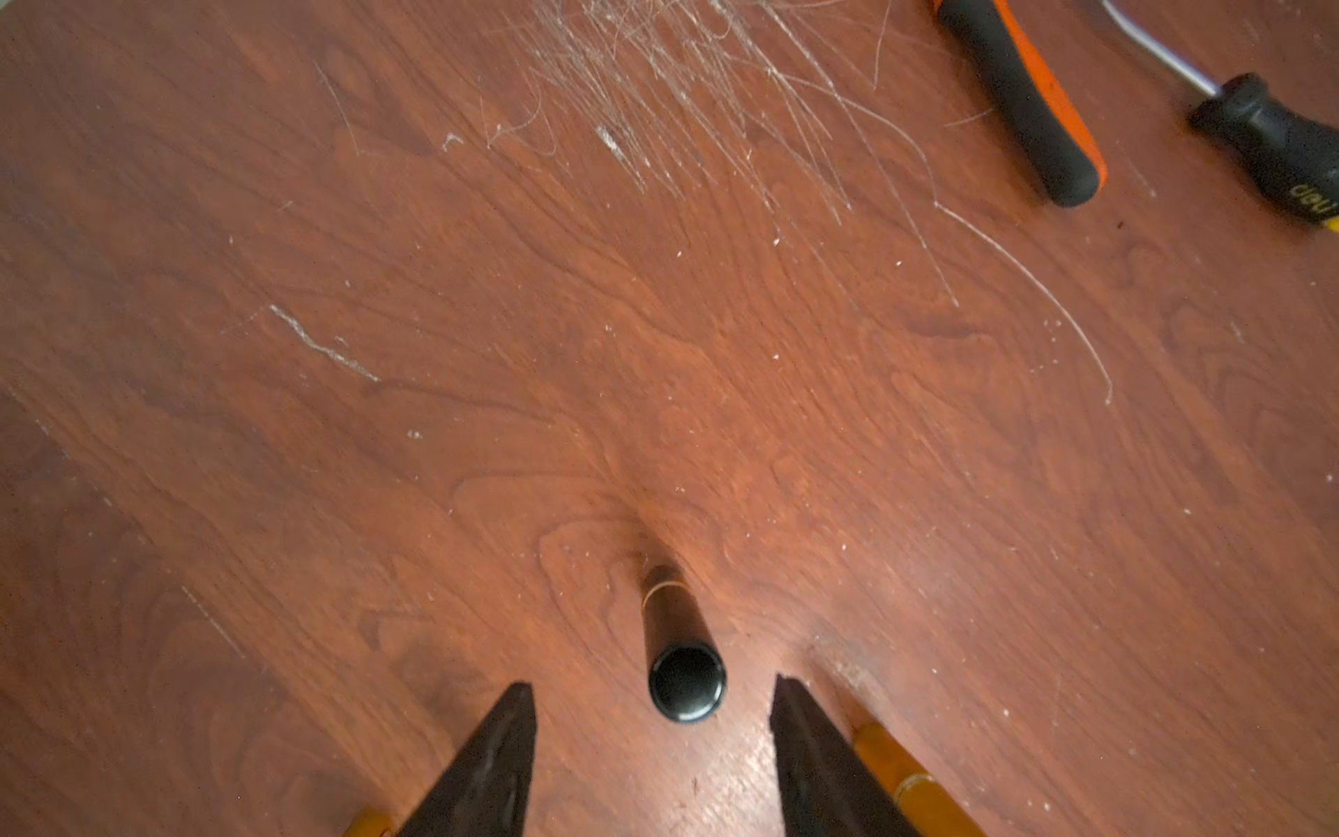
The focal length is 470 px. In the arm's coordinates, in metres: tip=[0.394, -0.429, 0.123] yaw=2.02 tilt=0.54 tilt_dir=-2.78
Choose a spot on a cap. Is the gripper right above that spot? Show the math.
Cap: pixel (685, 686)
Going straight down, the gripper lands at: (655, 646)
Error right in the picture ~ 0.008 m
Error up in the picture ~ -0.009 m
Picture right, in the arm's axes = (cos(yaw), sin(yaw)) = (cos(2.02), sin(2.02)) = (-0.434, 0.901)
Picture up, in the arm's axes = (-sin(yaw), cos(yaw)) = (-0.901, -0.434)
Move = error right * picture right + error up * picture up = 0.008 * (-0.434, 0.901) + (-0.009) * (-0.901, -0.434) = (0.005, 0.011) m
New position = tip + move = (0.394, -0.429) + (0.005, 0.011) = (0.399, -0.418) m
Distance to move = sqrt(0.005**2 + 0.011**2) = 0.012 m
Lined up (within 0.02 m)? 0.012 < 0.02, so yes
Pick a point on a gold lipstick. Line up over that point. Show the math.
Gold lipstick: pixel (906, 774)
Going straight down, the gripper lands at: (655, 646)
Error right in the picture ~ 0.094 m
Error up in the picture ~ -0.062 m
Picture right, in the arm's axes = (cos(yaw), sin(yaw)) = (cos(2.02), sin(2.02)) = (-0.434, 0.901)
Picture up, in the arm's axes = (-sin(yaw), cos(yaw)) = (-0.901, -0.434)
Move = error right * picture right + error up * picture up = 0.094 * (-0.434, 0.901) + (-0.062) * (-0.901, -0.434) = (0.015, 0.112) m
New position = tip + move = (0.394, -0.429) + (0.015, 0.112) = (0.409, -0.317) m
Distance to move = sqrt(0.015**2 + 0.112**2) = 0.113 m
Already lined up (within 0.02 m)? 0.113 >= 0.02, so no
